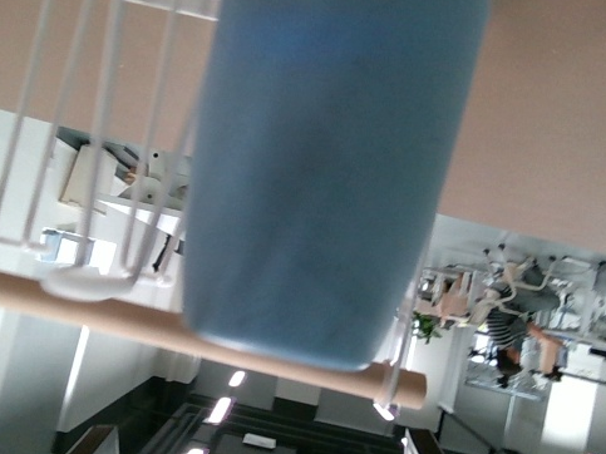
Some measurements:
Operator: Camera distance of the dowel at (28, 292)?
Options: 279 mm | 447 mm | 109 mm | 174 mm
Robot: 174 mm
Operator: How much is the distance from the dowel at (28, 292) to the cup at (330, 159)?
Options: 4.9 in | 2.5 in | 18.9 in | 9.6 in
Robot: 4.9 in
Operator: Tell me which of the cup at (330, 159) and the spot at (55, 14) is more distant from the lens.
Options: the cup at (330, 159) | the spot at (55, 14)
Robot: the spot at (55, 14)
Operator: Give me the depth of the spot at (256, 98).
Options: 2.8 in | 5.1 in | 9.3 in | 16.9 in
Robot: 5.1 in
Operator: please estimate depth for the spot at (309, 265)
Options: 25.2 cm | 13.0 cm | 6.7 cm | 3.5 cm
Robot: 13.0 cm
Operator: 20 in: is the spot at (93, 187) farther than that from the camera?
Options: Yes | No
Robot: No
